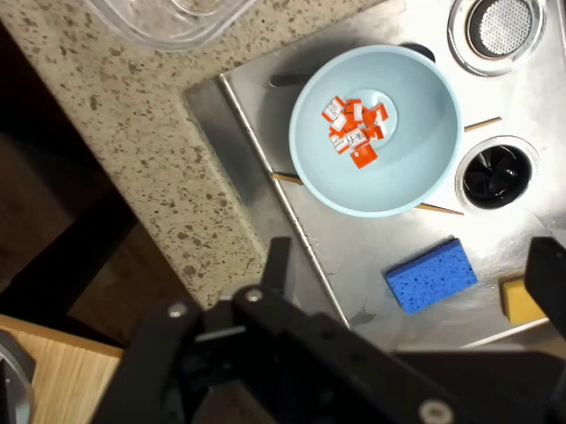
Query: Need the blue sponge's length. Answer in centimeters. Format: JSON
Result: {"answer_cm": 11.6}
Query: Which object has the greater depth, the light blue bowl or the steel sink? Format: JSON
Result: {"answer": "steel sink"}
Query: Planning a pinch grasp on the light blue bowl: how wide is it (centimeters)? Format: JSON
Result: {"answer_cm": 17.7}
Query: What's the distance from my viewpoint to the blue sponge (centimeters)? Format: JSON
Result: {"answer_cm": 61.1}
